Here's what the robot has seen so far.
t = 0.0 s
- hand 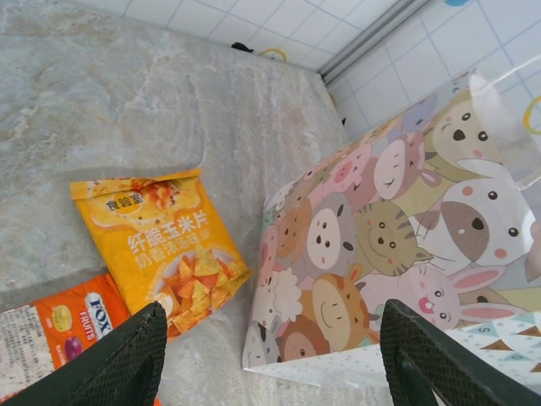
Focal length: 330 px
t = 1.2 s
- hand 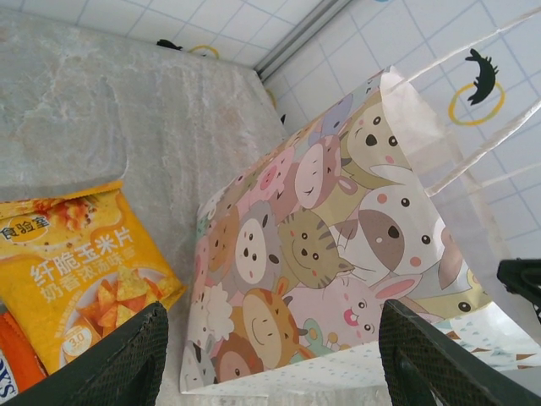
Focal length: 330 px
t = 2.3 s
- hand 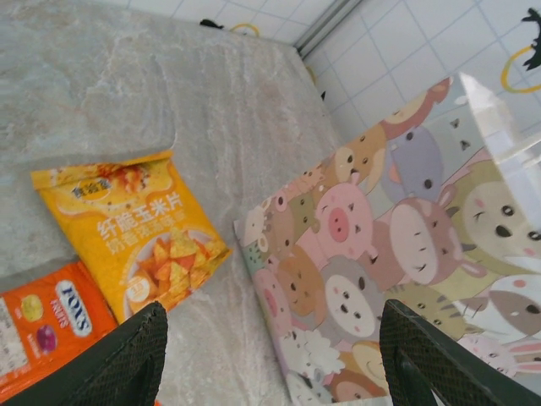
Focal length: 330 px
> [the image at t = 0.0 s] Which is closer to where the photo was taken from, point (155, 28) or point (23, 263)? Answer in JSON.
{"value": "point (23, 263)"}
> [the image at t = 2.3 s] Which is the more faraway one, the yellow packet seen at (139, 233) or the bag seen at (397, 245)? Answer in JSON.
{"value": "yellow packet"}
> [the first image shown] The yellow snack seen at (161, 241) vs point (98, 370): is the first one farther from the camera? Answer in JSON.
{"value": true}
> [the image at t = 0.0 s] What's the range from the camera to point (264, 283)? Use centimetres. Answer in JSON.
{"value_cm": 32.8}
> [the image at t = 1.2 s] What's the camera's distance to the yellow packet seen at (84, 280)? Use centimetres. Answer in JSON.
{"value_cm": 26.3}
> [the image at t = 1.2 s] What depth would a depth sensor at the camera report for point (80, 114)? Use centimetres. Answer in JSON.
{"value_cm": 35.0}
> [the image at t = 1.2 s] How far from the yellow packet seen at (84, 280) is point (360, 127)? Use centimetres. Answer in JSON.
{"value_cm": 23.9}
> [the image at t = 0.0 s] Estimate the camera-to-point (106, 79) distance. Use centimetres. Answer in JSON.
{"value_cm": 34.9}
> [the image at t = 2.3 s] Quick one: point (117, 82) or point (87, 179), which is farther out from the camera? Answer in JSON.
{"value": "point (117, 82)"}
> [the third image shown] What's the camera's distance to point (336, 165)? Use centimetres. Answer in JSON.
{"value_cm": 26.2}
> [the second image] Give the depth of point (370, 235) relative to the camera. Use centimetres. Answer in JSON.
{"value_cm": 18.6}
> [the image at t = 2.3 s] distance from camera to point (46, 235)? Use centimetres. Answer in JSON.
{"value_cm": 26.4}
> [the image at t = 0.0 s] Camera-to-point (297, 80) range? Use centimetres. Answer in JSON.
{"value_cm": 62.1}
